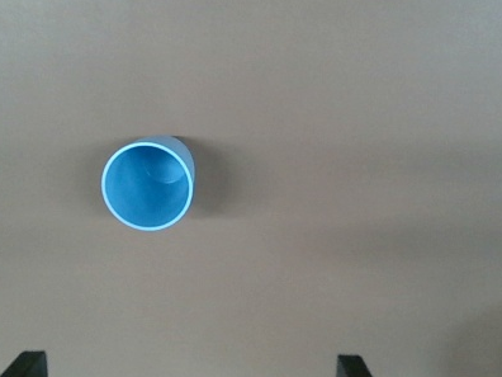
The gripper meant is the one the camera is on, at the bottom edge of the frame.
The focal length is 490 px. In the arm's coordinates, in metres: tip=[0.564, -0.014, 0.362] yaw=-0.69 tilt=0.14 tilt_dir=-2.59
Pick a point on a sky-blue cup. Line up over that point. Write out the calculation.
Sky-blue cup: at (147, 178)
Where the gripper would land: (230, 159)
Error right in the picture ~ -0.086 m
Error up in the picture ~ -0.018 m
Picture right, in the arm's axes = (cos(yaw), sin(yaw)) = (cos(-0.69), sin(-0.69)) = (0.771, -0.637)
Picture up, in the arm's axes = (-sin(yaw), cos(yaw)) = (0.637, 0.771)
Move = error right * picture right + error up * picture up = -0.086 * (0.771, -0.637) + (-0.018) * (0.637, 0.771) = (-0.078, 0.041) m
Target = tip + move = (0.564, -0.014) + (-0.078, 0.041) = (0.486, 0.027) m
Distance to move = sqrt((-0.078)**2 + 0.041**2) = 0.088 m
Lined up already (within 0.02 m)? 0.088 >= 0.02, so no
